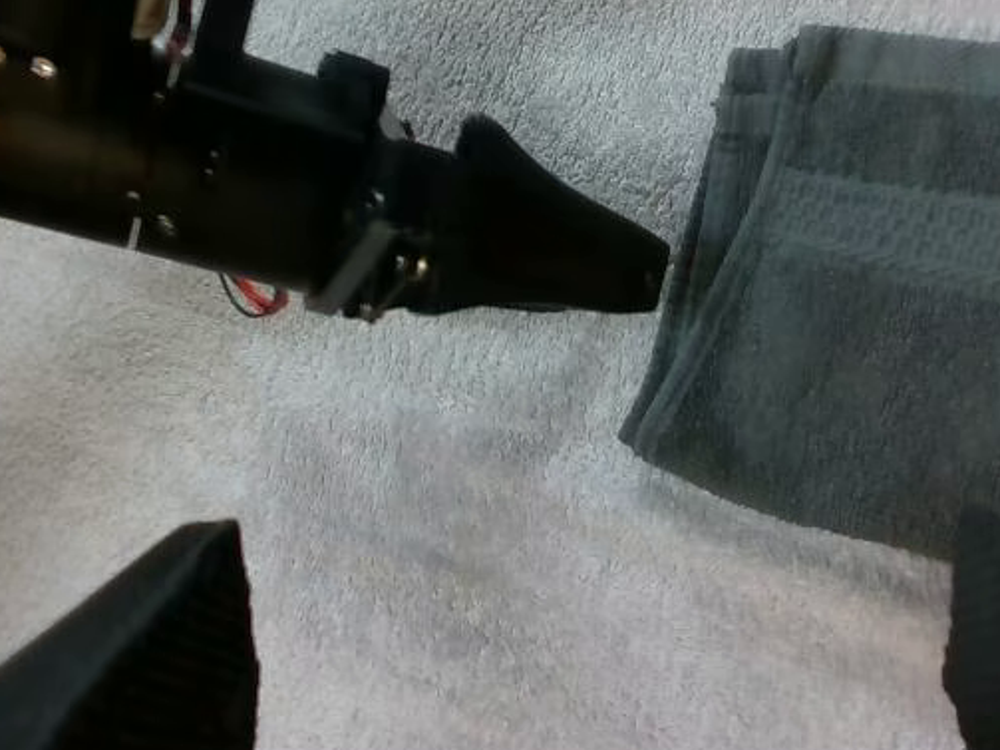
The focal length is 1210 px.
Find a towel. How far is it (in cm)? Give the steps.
Pixel: (911, 343)
Endpoints: (880, 542), (907, 34)
Apparent span = √((907 − 880)² + (542 − 34)²) = 509 px
Actual span ≈ 16.8 cm
Distance from the camera = focal length × actual span / apparent span = 1210 × 16.8 / 509 = 39.9 cm
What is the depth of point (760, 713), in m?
0.38
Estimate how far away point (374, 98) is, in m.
0.32
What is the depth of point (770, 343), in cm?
40.0
